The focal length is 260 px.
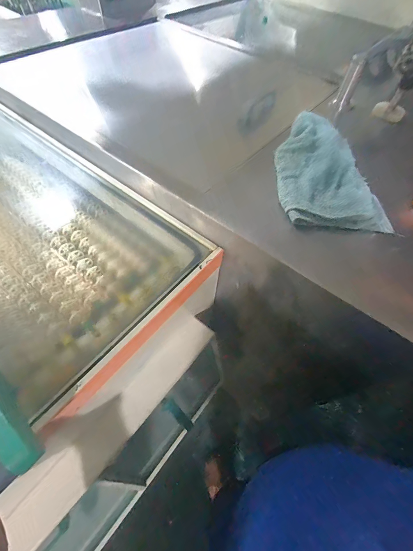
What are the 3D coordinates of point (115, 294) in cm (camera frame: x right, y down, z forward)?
(-20.5, 4.3, 57.7)

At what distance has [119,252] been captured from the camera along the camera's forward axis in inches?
24.79

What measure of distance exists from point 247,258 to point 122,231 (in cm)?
37.0

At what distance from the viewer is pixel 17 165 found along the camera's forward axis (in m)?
0.762

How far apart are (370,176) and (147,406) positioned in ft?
2.751

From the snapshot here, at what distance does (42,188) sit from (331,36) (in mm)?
1179

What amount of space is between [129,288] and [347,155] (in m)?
0.525

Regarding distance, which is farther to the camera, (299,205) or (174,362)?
(174,362)

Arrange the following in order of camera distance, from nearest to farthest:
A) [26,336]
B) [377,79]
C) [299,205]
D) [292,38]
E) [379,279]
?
[299,205]
[26,336]
[379,279]
[377,79]
[292,38]

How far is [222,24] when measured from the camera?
1.432 meters

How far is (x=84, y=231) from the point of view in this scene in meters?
0.658

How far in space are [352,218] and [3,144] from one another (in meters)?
1.005

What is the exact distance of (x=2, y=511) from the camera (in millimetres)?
381

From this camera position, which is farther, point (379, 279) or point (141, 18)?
point (141, 18)

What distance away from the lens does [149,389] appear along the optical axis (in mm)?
500

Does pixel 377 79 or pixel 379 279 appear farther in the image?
pixel 377 79

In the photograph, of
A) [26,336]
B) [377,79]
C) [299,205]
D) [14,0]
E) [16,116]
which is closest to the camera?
[299,205]

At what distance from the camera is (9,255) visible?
2.002 feet

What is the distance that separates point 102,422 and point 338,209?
0.546m

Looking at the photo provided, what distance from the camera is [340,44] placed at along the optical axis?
969 mm

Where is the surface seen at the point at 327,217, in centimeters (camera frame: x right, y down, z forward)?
(20.5, -9.8, 43.4)

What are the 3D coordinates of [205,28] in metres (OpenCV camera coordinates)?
(-0.004, -1.413, 1.463)

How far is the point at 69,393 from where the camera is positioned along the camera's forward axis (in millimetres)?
337
